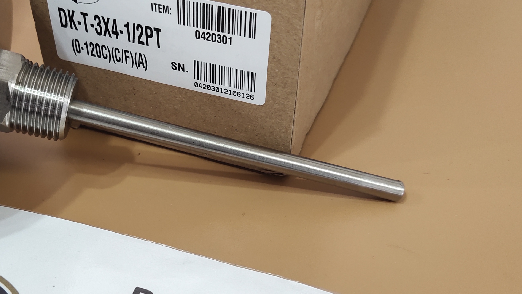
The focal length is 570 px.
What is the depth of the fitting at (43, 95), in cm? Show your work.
Edges: (49, 67), (35, 136)
Physical size ~ 2.0 cm
Size in the image = sqrt((49 - 35)**2 + (136 - 67)**2) = 70 px
Distance = focal length * physical size / size in the image = 570 * 2.0 / 70 = 16.3 cm
